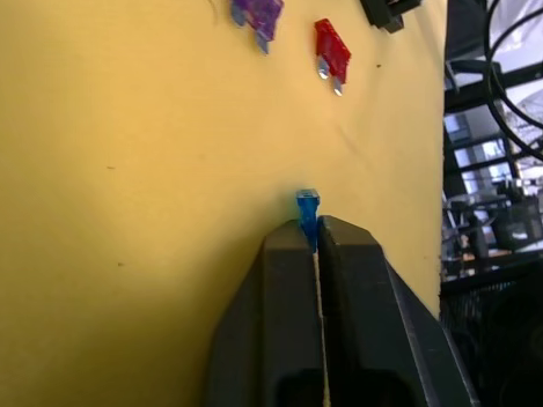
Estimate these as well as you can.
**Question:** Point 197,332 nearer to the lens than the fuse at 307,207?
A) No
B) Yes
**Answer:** B

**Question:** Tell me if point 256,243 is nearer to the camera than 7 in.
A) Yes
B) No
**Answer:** A

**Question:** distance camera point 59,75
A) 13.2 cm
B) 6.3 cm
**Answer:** B

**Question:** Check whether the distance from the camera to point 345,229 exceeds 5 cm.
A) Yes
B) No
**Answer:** A

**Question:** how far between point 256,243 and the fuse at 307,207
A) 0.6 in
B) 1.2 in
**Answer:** A

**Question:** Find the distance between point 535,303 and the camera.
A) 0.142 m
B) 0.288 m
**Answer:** B

